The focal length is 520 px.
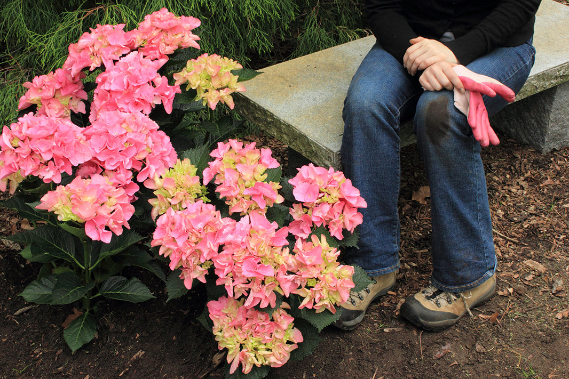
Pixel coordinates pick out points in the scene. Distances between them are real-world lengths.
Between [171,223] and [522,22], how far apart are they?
1.53 m

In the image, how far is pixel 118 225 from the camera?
1.51 m

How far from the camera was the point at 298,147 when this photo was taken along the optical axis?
221 centimetres

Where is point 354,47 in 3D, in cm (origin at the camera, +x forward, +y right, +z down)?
(285, 38, -78)

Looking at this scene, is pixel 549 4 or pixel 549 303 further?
pixel 549 4

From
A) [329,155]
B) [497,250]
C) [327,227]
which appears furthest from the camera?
[497,250]

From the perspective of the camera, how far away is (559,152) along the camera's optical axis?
300 centimetres

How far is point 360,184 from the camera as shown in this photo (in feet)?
6.41

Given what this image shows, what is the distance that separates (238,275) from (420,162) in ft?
6.05

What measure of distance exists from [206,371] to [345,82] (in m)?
1.46

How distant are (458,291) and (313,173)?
2.79 feet

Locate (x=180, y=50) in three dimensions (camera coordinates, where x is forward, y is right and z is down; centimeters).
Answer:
(206, -41, -55)

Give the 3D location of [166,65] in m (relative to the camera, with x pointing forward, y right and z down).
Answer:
(2.02, -0.46, -0.48)

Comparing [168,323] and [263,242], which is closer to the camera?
[263,242]

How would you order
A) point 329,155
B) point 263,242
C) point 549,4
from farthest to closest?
1. point 549,4
2. point 329,155
3. point 263,242

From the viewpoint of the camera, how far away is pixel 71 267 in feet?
6.70

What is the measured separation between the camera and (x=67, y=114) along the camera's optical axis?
190cm

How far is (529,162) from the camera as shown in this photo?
2.93 m

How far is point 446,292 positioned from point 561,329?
47 cm

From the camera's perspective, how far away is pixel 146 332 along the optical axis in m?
2.01

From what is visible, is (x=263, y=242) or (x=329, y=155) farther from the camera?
(x=329, y=155)

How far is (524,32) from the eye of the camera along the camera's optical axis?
2.09 metres

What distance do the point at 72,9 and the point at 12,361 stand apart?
2037 millimetres
